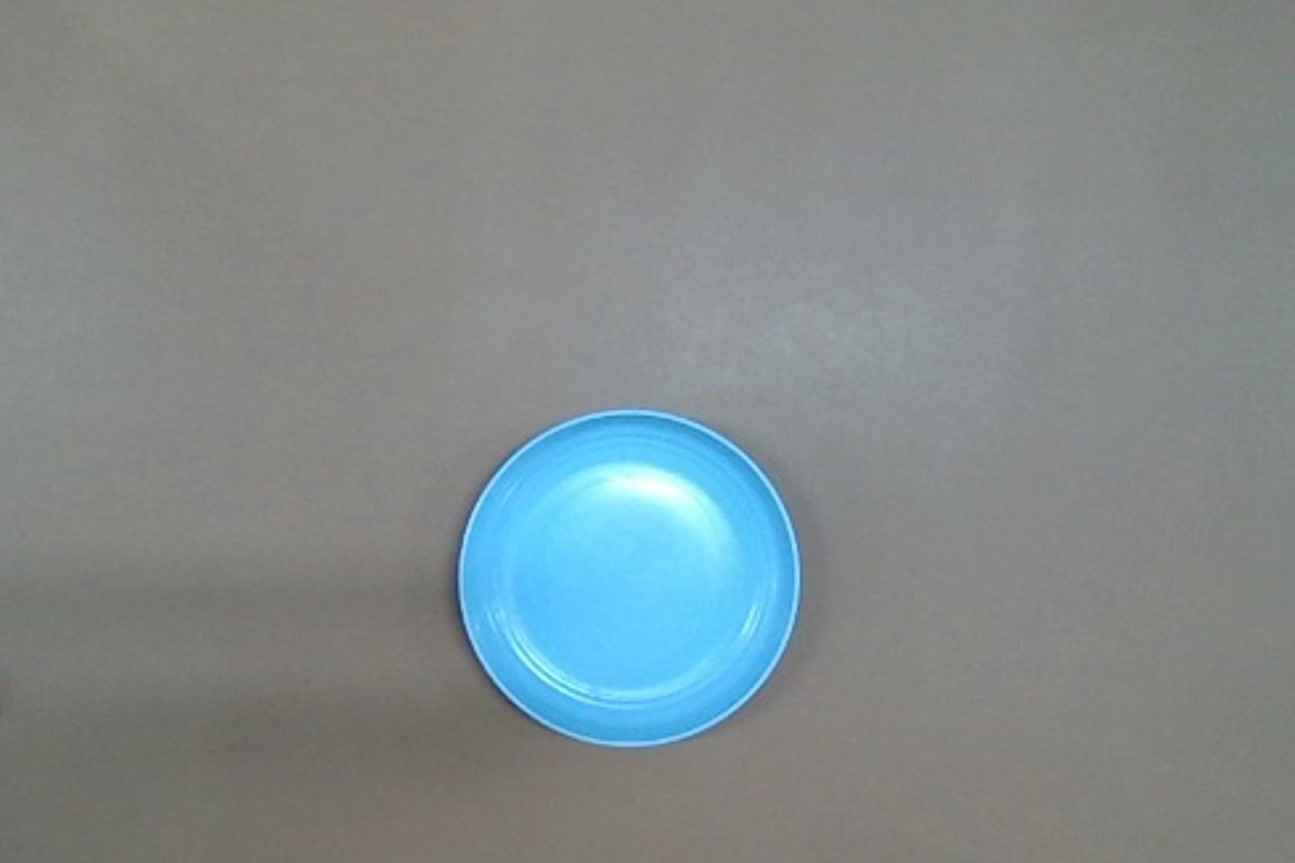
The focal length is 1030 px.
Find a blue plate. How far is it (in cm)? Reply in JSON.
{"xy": [628, 551], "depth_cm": 61.6}
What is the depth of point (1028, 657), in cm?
62.4
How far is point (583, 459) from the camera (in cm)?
61.0
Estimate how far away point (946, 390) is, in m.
0.61
